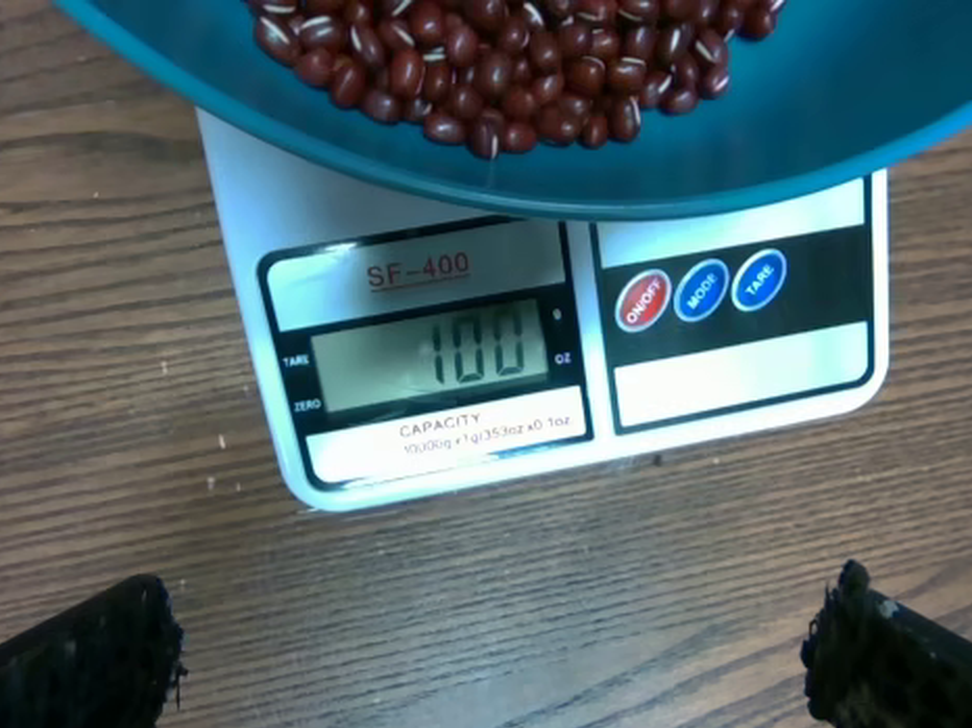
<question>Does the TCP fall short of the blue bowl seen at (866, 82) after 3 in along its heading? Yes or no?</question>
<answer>No.</answer>
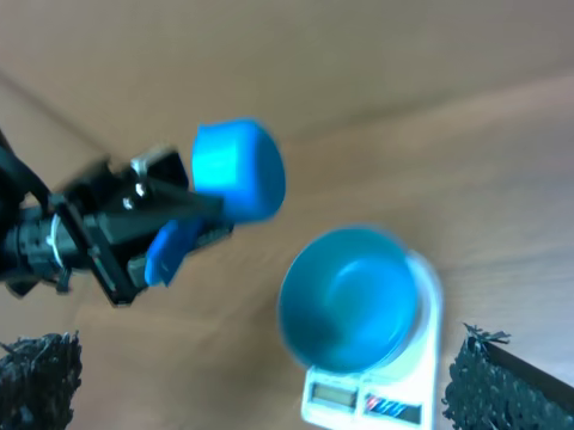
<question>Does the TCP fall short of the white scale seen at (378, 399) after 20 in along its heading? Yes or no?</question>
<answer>No.</answer>
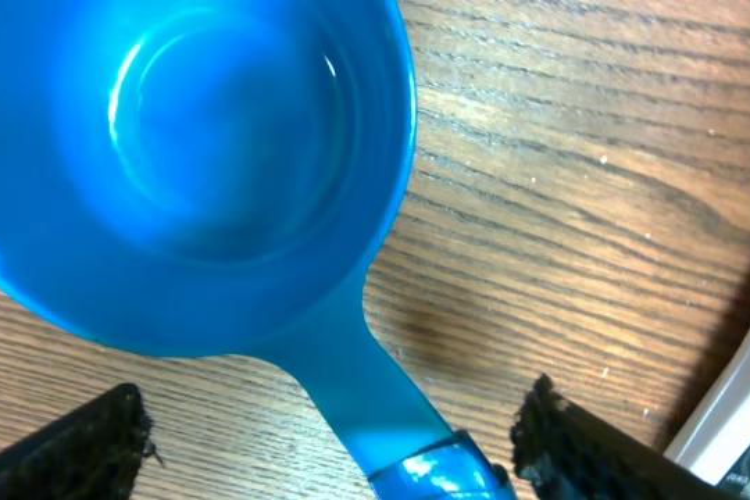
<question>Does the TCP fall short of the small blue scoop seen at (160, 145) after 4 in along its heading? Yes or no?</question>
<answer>No.</answer>
